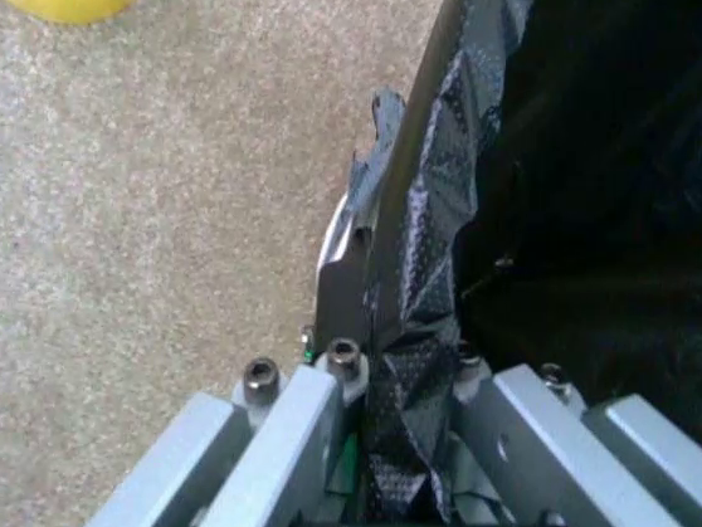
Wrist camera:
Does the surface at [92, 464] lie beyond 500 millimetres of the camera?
No
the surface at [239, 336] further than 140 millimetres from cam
Yes
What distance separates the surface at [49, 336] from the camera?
257 millimetres
